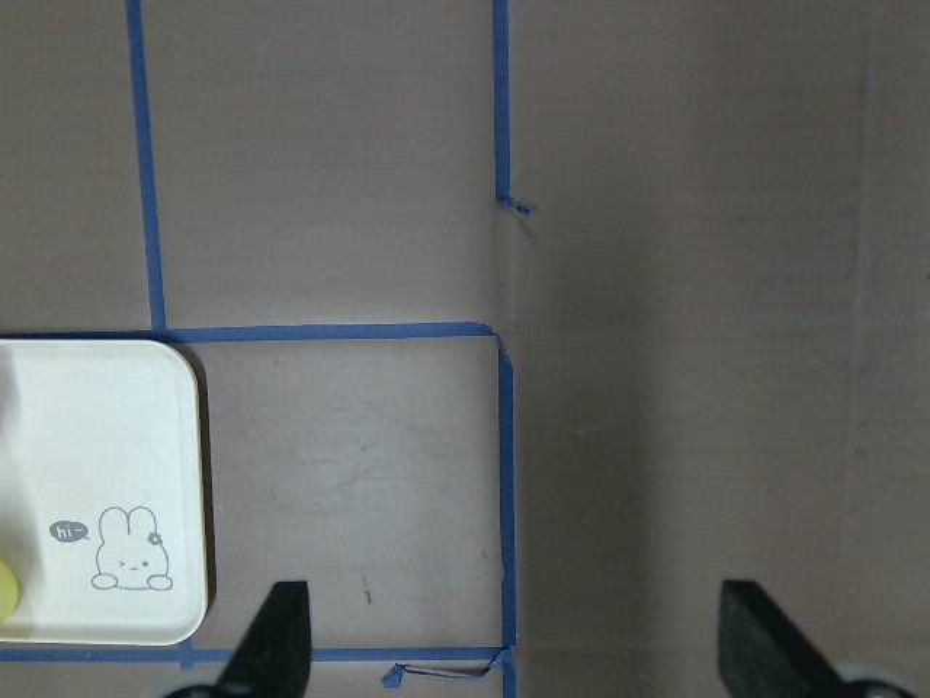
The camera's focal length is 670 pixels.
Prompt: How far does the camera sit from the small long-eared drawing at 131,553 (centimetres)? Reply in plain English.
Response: It's roughly 48.7 centimeters from the lens.

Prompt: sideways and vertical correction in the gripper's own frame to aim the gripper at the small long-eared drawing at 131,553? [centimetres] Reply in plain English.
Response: Move 25.9 centimeters left and 12.5 centimeters down.

